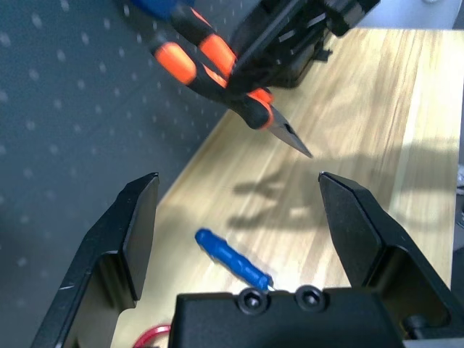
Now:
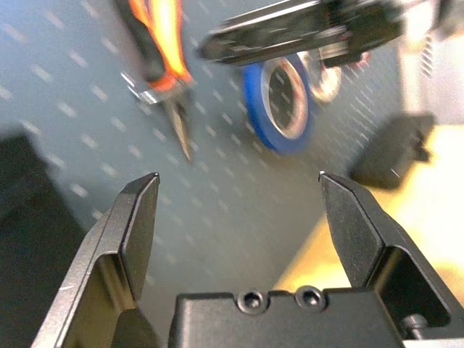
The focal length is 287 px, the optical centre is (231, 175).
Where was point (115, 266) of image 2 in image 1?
on the gripper
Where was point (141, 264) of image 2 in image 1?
on the gripper
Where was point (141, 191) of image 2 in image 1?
on the gripper
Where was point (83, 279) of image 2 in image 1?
on the gripper
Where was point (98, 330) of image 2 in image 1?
on the gripper
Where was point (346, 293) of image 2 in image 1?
on the gripper
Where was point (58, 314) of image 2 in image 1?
on the gripper
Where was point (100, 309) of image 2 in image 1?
on the gripper
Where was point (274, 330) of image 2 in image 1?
on the gripper
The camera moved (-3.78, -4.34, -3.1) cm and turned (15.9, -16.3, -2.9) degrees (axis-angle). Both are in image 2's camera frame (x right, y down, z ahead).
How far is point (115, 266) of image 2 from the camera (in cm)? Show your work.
Same point in image 1: it moves with the camera, so can't triangulate
Depth ≈ 8.0 cm
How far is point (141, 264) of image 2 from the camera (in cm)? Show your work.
Same point in image 1: it moves with the camera, so can't triangulate
Depth ≈ 9.6 cm
